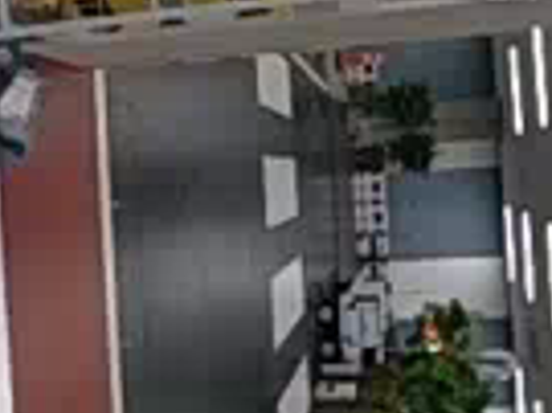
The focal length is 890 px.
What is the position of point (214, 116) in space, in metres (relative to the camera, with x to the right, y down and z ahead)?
(-0.363, -0.524, 5.112)

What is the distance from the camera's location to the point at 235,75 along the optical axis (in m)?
5.86

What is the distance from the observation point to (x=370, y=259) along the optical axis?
29.616ft

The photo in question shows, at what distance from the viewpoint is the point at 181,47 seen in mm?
2645

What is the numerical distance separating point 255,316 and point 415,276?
3.33 meters

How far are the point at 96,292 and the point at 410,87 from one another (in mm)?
7207

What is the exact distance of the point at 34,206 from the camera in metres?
2.52

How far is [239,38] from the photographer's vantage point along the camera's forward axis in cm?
262.7

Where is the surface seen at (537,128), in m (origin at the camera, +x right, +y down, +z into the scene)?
(2.427, -0.748, 8.678)

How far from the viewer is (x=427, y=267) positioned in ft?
29.28

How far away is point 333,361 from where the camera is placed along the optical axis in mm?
8780

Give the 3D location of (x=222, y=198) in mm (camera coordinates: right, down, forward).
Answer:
(-323, -53, 5225)

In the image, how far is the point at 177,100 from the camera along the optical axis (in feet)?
14.08

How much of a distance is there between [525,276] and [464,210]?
0.82 m

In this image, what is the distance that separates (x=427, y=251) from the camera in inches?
351.41
